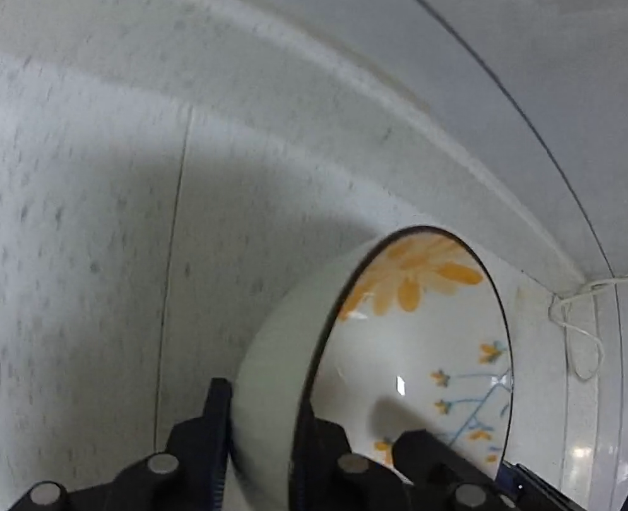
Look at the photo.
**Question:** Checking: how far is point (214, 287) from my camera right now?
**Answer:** 11.9 centimeters or so.

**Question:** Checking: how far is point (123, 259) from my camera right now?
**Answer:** 10.1 centimeters or so.

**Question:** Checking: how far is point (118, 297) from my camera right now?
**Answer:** 9.8 centimeters or so.

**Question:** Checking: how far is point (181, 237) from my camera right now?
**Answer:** 11.5 centimeters or so.

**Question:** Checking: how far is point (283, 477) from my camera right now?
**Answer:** 6.8 centimeters or so.

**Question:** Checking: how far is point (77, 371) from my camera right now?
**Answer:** 8.5 centimeters or so.

